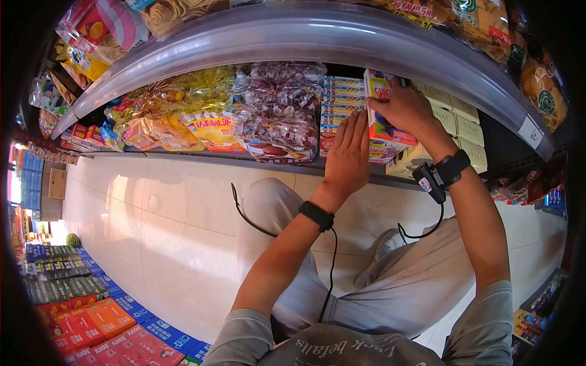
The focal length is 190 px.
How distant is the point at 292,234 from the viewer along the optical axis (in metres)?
0.290

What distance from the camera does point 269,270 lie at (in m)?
0.269

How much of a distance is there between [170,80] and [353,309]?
0.670 meters

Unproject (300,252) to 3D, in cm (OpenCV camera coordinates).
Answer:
(1.0, 10.5, 29.2)

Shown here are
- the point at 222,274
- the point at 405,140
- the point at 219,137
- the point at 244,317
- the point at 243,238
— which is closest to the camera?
the point at 244,317

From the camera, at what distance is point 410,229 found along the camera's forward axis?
0.610 m

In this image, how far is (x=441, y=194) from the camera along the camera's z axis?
0.228 meters

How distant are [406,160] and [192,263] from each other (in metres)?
0.877

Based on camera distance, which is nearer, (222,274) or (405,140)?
(405,140)

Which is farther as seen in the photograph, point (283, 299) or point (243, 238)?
point (243, 238)

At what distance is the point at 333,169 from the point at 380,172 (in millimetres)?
224

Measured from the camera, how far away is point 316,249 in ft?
2.104

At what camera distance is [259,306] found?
25.2 cm

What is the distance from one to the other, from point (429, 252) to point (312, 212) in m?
0.233

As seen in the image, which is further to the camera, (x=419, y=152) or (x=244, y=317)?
(x=419, y=152)

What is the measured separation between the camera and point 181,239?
0.720 meters

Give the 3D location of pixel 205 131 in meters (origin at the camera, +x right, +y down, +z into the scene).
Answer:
(-0.221, -0.141, 0.417)

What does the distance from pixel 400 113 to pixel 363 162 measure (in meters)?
0.114

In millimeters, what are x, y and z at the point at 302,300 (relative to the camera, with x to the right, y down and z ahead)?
(16, 219, 318)

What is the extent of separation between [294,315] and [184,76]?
1.779 feet

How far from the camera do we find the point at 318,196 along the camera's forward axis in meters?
0.316

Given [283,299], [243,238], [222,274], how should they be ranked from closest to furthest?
1. [283,299]
2. [243,238]
3. [222,274]

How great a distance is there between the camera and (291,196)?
17.78 inches
